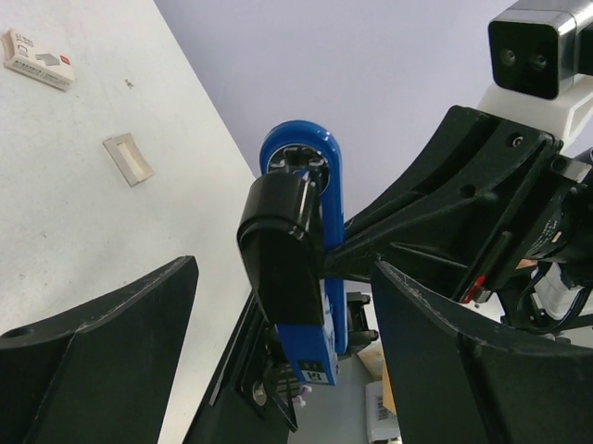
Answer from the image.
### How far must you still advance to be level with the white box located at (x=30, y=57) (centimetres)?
22.3 centimeters.

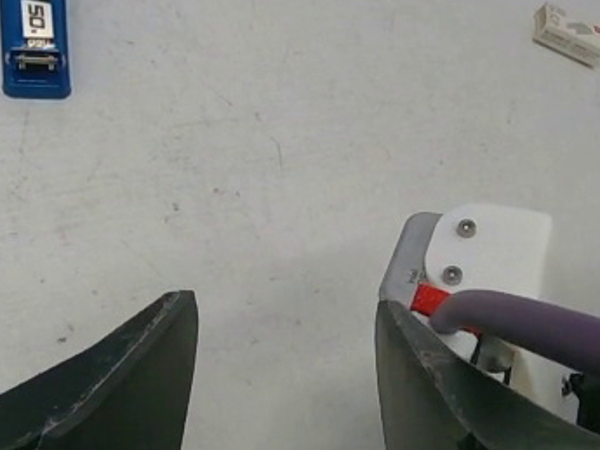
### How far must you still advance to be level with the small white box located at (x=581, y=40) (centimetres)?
34.1 centimeters.

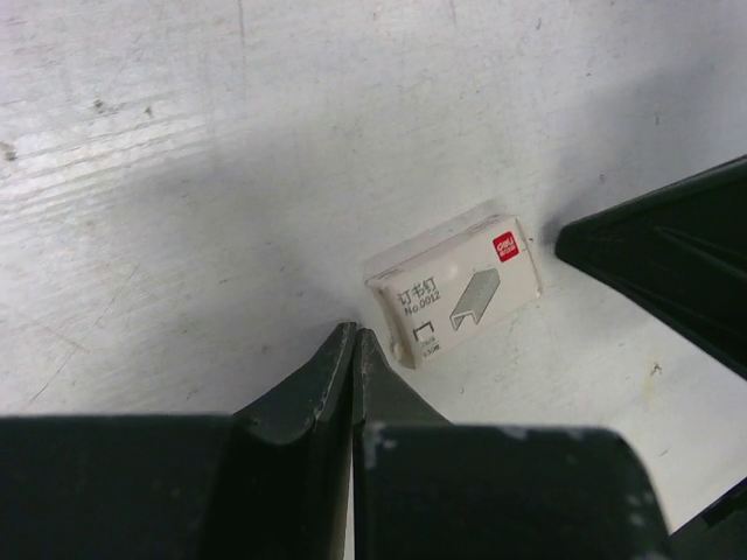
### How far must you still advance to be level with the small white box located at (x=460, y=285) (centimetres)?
1.1 centimeters.

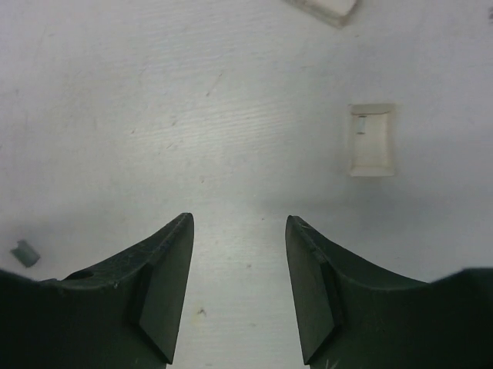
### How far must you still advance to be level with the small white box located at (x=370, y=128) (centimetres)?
9.3 centimeters.

